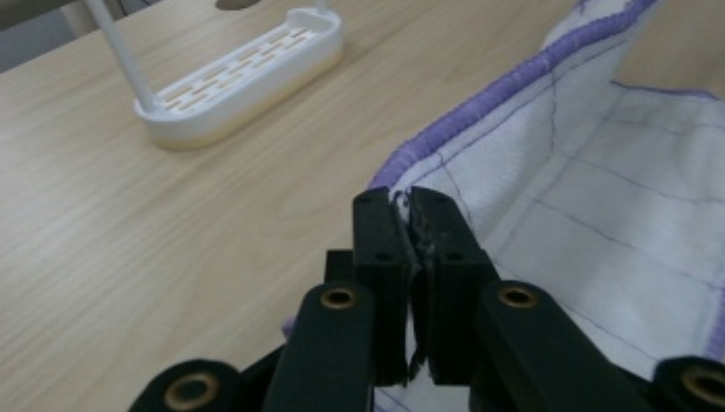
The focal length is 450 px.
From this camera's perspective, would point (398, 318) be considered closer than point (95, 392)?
Yes

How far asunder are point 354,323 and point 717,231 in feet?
0.729

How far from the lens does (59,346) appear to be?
0.201 meters

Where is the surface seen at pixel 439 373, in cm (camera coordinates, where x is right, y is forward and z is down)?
(1.4, 8.0, 2.9)

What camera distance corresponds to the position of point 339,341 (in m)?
0.062

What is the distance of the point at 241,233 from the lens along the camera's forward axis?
9.36 inches

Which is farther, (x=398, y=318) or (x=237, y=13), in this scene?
(x=237, y=13)

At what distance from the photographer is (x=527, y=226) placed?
8.80 inches

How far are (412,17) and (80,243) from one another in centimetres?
30.7

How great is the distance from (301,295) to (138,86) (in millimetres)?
167

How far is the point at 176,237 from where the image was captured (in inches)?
9.46

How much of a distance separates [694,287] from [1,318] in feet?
1.032

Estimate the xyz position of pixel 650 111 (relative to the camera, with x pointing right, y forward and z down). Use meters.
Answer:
(0.177, 0.274, -0.058)

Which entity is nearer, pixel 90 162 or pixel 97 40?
pixel 90 162

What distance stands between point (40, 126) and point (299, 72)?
7.65 inches

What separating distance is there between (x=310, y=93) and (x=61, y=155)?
0.172 m

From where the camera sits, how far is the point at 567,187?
0.786 feet

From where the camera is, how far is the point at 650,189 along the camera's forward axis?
23.3 centimetres

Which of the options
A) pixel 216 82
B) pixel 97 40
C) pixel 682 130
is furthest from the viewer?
pixel 97 40

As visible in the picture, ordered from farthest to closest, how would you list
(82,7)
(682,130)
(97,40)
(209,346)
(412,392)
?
(82,7), (97,40), (682,130), (209,346), (412,392)

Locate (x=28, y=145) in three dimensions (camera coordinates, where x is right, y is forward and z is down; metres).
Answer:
(-0.233, 0.311, -0.042)

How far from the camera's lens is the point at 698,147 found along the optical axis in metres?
0.249

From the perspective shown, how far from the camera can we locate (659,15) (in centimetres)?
34.9
